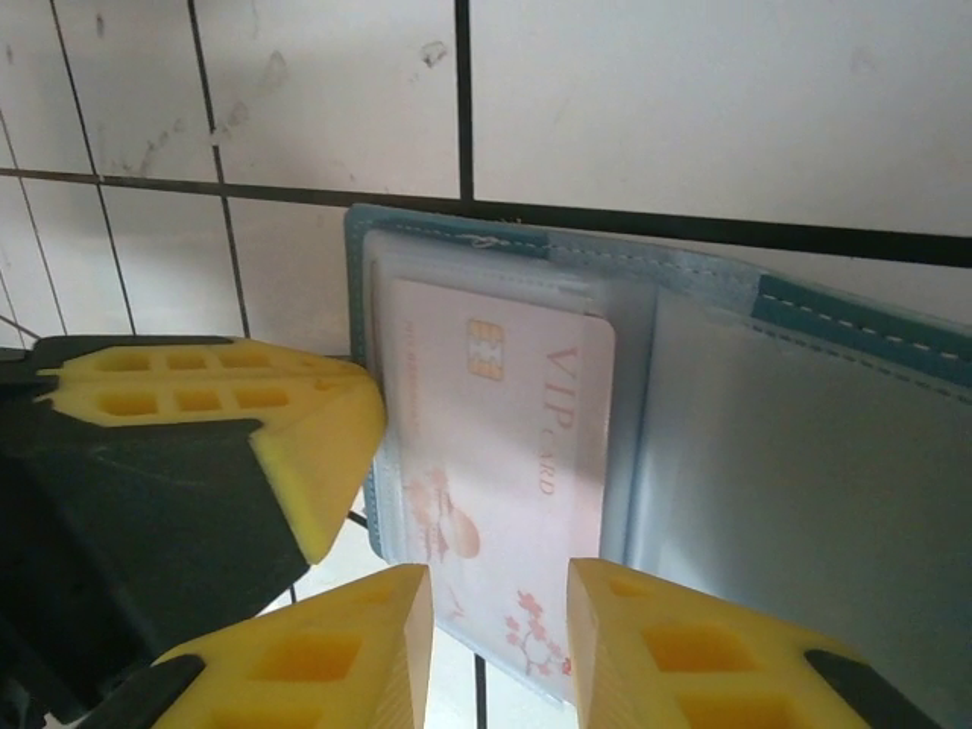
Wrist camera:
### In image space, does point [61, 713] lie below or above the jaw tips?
Below

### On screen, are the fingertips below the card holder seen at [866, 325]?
Yes

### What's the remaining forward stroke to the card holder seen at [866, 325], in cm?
1.1 cm

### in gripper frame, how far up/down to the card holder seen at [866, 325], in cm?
Up: 4.0 cm

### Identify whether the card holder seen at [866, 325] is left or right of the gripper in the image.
Right

